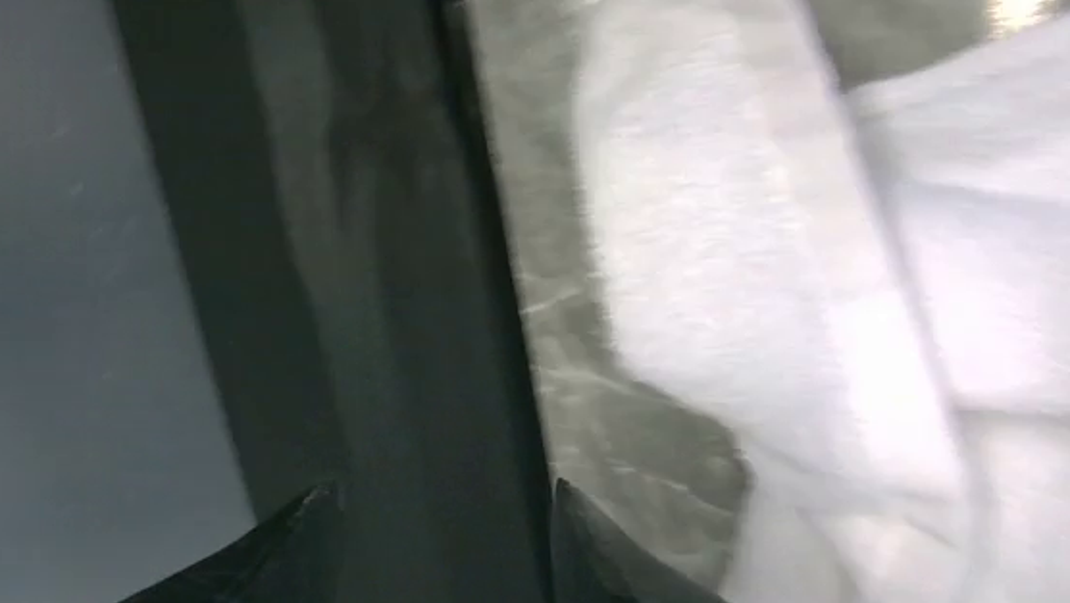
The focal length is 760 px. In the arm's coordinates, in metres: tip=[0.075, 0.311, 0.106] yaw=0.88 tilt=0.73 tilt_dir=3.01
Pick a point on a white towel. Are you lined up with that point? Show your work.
White towel: at (830, 270)
Where the gripper would land if it went straight down: (590, 389)
Gap right in the image ≈ 0.063 m
Gap up in the image ≈ 0.044 m
Image right, in the arm's axes = (cos(yaw), sin(yaw)) = (cos(0.88), sin(0.88)) = (0.637, 0.771)
Image up, in the arm's axes = (-sin(yaw), cos(yaw)) = (-0.771, 0.637)
Move = gap right × image right + gap up × image up = 0.063 × (0.637, 0.771) + 0.044 × (-0.771, 0.637) = (0.006, 0.077) m
Goal = tip + move = (0.075, 0.311) + (0.006, 0.077) = (0.081, 0.388) m
Length of the move = √(0.006² + 0.077²) = 0.077 m
Lined up (within 0.02 m)? 0.077 ≥ 0.02, so no
